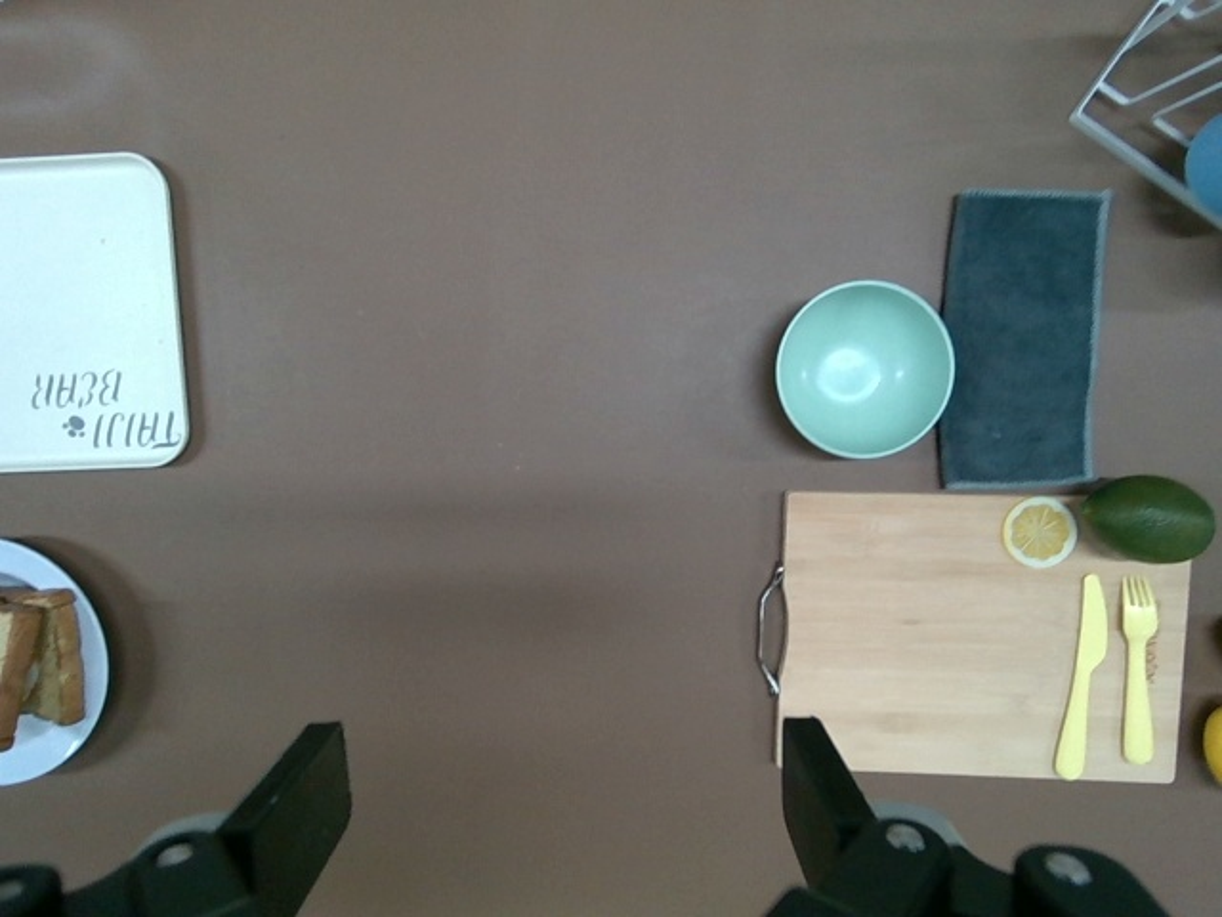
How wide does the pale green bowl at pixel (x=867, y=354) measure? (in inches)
5.2 inches.
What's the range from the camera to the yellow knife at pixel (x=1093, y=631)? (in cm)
60.1 centimetres.
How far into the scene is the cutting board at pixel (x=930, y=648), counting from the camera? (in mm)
610 millimetres.
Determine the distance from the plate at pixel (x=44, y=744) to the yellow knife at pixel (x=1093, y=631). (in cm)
89.5 centimetres.
